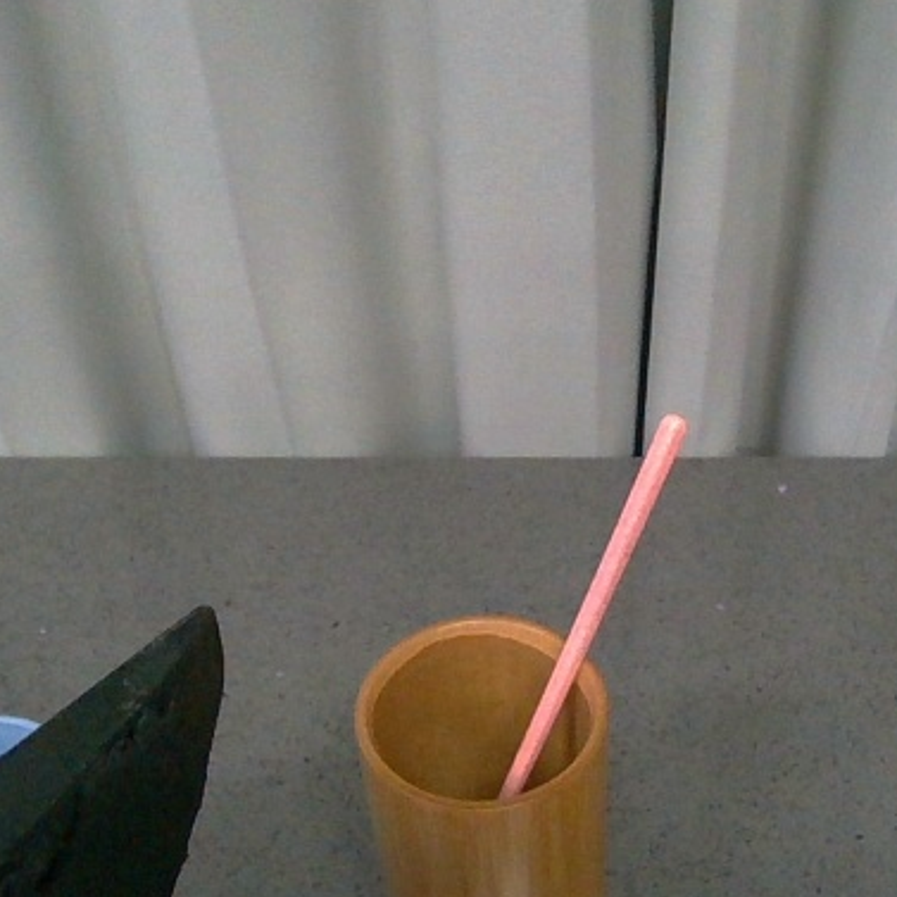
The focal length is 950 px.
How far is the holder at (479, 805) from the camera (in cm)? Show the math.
Physical size: about 7.4 cm
Edge pixels: (369, 799), (605, 799)
Apparent size = 605 - 369 = 236 px
Depth = focal length * physical size / apparent size = 950 * 7.4 / 236 = 29.8 cm
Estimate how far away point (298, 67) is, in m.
0.54
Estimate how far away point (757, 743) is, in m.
0.45
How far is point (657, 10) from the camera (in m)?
0.54
